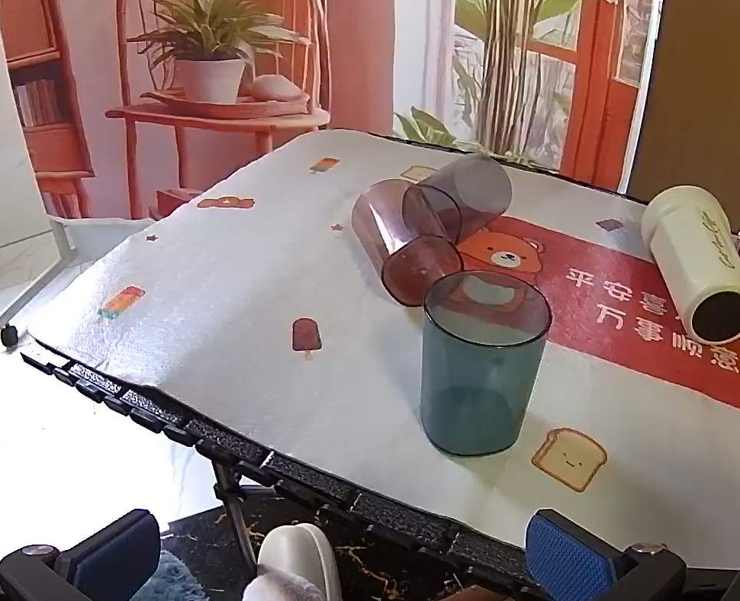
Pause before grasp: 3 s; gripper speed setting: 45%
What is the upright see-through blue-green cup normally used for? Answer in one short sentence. It is normally used for holding a drink.
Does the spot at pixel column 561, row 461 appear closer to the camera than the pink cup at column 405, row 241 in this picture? Yes
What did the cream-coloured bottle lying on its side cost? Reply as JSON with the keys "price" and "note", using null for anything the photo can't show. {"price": null, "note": "The photo does not show what the bottle cost."}
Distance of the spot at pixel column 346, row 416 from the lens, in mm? Approximately 361 mm
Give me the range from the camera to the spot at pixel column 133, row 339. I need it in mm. Approximately 418 mm
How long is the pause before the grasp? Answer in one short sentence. The pause before the grasp is 3 seconds.
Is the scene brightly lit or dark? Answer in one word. Bright
